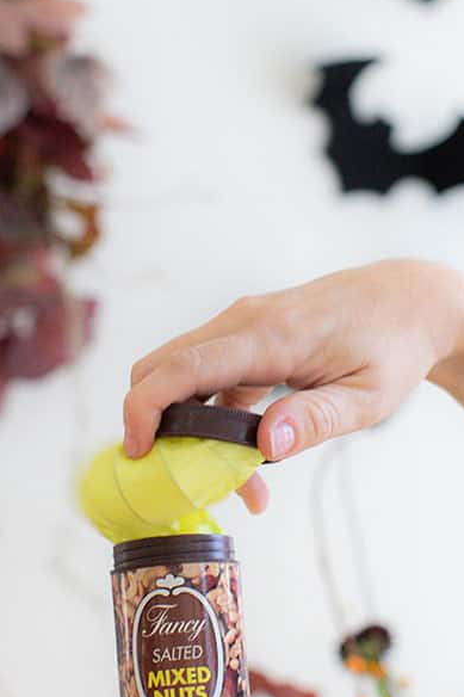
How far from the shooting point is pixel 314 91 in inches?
60.4

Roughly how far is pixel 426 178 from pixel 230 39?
0.28 metres

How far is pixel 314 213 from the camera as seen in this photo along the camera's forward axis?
1.53m

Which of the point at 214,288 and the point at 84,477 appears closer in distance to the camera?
the point at 84,477

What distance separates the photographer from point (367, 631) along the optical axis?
0.99 metres

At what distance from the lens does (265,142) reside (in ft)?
4.99

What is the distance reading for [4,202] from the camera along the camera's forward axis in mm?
1308

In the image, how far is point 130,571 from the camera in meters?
0.72

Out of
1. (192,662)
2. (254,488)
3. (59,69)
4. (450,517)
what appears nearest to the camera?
(192,662)

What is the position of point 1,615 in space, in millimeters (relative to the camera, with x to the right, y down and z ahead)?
(-240, 278, 1388)

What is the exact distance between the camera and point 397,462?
1.53 m

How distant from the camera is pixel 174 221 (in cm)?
149

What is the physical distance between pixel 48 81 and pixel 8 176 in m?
0.10

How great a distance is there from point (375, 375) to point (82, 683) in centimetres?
74

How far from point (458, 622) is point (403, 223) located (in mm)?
463

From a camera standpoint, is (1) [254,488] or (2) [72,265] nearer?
(1) [254,488]

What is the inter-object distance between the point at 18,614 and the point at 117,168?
492 mm

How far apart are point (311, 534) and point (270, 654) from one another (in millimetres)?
139

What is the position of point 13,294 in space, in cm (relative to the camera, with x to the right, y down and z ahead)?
(-22, -5, 133)

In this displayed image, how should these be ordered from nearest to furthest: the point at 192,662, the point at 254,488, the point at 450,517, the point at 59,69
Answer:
the point at 192,662
the point at 254,488
the point at 59,69
the point at 450,517

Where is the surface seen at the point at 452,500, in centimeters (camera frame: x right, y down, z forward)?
(25, 18, 154)

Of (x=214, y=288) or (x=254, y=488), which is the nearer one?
(x=254, y=488)

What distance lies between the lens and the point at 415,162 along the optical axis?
5.11 feet
